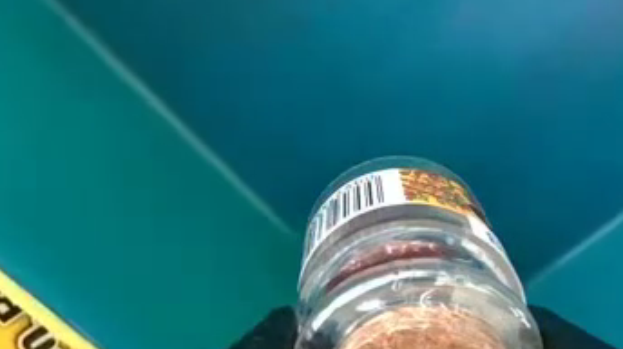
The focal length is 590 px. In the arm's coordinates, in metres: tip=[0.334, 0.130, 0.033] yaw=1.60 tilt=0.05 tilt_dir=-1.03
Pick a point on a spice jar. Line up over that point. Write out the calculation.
Spice jar: pixel (417, 348)
Spot straight below the gripper: (414, 332)
Error right in the image ≈ -0.001 m
Error up in the image ≈ 0.013 m, ignoring height (the point only appears below the landing spot because of the viewpoint)
Image right, in the arm's axes = (cos(yaw), sin(yaw)) = (cos(1.60), sin(1.60)) = (-0.029, 1.000)
Image up, in the arm's axes = (-sin(yaw), cos(yaw)) = (-1.000, -0.029)
Move = error right × image right + error up × image up = -0.001 × (-0.029, 1.000) + 0.013 × (-1.000, -0.029) = (-0.013, -0.001) m
Goal = tip + move = (0.334, 0.130) + (-0.013, -0.001) = (0.321, 0.129) m
Length of the move = √((-0.013)² + (-0.001)²) = 0.013 m
Lined up to begin with (within 0.02 m)? 0.013 < 0.02, so yes
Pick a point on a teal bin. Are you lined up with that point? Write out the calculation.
Teal bin: pixel (111, 69)
Spot straight below the gripper: (414, 332)
Error right in the image ≈ -0.071 m
Error up in the image ≈ 0.044 m
Image right, in the arm's axes = (cos(yaw), sin(yaw)) = (cos(1.60), sin(1.60)) = (-0.029, 1.000)
Image up, in the arm's axes = (-sin(yaw), cos(yaw)) = (-1.000, -0.029)
Move = error right × image right + error up × image up = -0.071 × (-0.029, 1.000) + 0.044 × (-1.000, -0.029) = (-0.042, -0.072) m
Goal = tip + move = (0.334, 0.130) + (-0.042, -0.072) = (0.292, 0.058) m
Length of the move = √((-0.042)² + (-0.072)²) = 0.083 m
Lined up (within 0.02 m)? 0.083 ≥ 0.02, so no
